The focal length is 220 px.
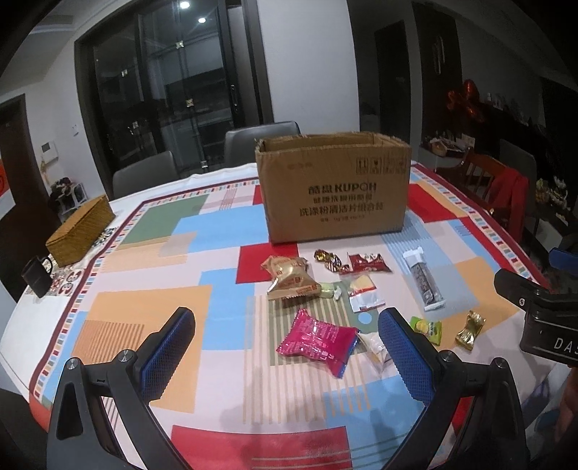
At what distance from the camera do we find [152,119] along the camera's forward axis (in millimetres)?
1260

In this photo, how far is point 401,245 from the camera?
12.86 inches

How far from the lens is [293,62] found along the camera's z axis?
1.033 meters

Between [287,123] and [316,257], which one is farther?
[287,123]

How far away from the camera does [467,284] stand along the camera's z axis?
241 millimetres

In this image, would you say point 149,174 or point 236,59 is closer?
point 149,174

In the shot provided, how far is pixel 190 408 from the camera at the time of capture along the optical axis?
167 mm

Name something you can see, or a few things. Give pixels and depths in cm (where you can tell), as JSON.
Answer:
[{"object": "brown-gold twisted candy", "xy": [329, 259], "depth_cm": 29.9}, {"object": "pink packet", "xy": [318, 342], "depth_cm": 20.0}, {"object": "yellow wafer", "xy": [363, 291], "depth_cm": 25.7}, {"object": "long clear bar pack", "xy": [425, 280]}, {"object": "tabletop", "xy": [152, 231], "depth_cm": 46.6}, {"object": "clear wrapper", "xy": [374, 349]}]

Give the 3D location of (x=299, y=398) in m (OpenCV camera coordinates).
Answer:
(0.013, 0.145, 0.176)

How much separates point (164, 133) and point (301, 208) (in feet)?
5.278

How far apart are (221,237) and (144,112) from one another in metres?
1.626

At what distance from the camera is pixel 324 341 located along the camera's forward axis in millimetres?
200

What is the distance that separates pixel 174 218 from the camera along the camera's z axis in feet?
1.635

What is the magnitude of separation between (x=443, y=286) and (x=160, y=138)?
1.840 m

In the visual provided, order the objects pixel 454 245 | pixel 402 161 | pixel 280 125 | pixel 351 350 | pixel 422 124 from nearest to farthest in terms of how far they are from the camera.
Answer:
pixel 351 350
pixel 402 161
pixel 454 245
pixel 280 125
pixel 422 124

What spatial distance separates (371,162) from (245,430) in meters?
0.348

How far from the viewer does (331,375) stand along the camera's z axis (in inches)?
7.53

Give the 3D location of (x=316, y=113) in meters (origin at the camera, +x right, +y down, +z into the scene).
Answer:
(0.195, -0.864, 1.258)
